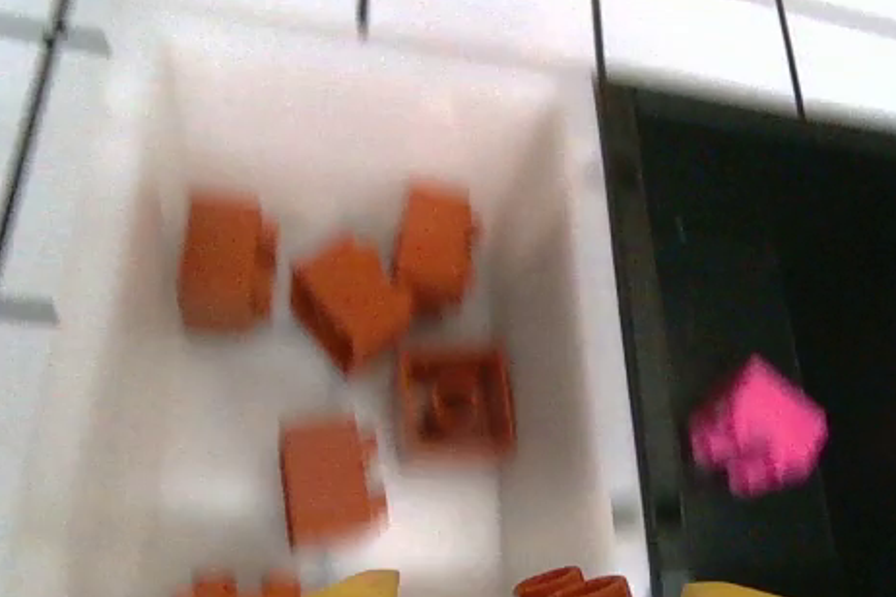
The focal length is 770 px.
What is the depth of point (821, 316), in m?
0.278
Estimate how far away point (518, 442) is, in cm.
22.1
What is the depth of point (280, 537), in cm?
21.7
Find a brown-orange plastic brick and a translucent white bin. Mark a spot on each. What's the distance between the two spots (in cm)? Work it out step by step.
Brown-orange plastic brick: pixel (225, 285), depth ~ 20.6 cm
Translucent white bin: pixel (152, 489), depth ~ 20.4 cm
Difference across the image ~ 5.8 cm
Depth difference = 20.6 - 20.4 = 0.2 cm
Total distance = sqrt(difference across the image**2 + depth difference**2) = sqrt(5.8**2 + 0.2**2) = 5.8 cm
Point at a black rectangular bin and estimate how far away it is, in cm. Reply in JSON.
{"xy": [786, 239], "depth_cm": 28.4}
